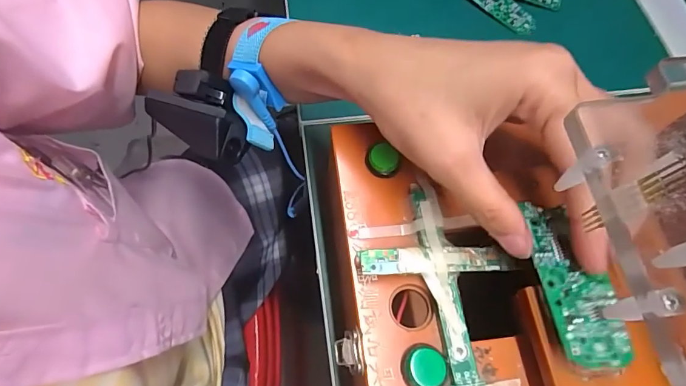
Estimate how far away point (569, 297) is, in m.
0.16
